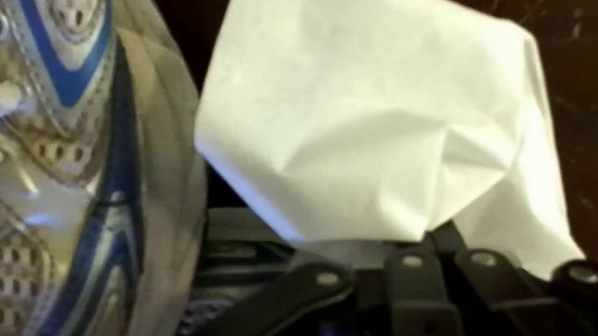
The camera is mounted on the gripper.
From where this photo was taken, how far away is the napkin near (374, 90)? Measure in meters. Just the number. 0.146
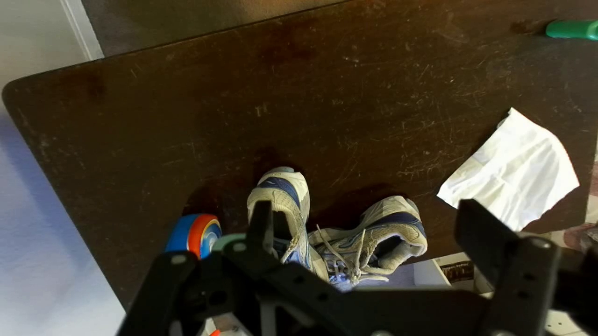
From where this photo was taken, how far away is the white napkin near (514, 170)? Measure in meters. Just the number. 0.605
